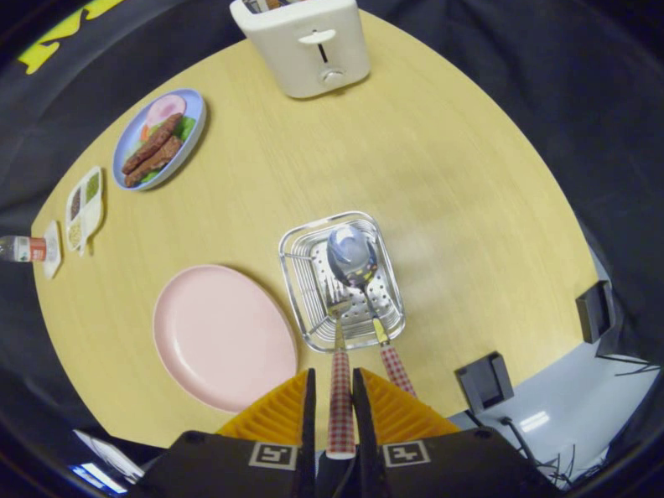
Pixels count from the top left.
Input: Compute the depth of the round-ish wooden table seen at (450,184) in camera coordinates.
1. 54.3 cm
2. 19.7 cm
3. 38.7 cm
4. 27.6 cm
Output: 4
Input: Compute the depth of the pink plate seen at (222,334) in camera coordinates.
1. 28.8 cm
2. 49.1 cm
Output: 1
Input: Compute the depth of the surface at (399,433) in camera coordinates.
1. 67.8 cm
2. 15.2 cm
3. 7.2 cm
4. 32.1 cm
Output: 3
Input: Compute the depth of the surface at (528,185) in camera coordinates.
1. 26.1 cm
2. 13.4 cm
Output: 1
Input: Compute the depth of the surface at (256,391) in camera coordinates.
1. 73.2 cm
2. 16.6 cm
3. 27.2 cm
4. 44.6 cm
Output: 3
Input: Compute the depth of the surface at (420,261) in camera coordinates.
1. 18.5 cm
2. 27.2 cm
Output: 2
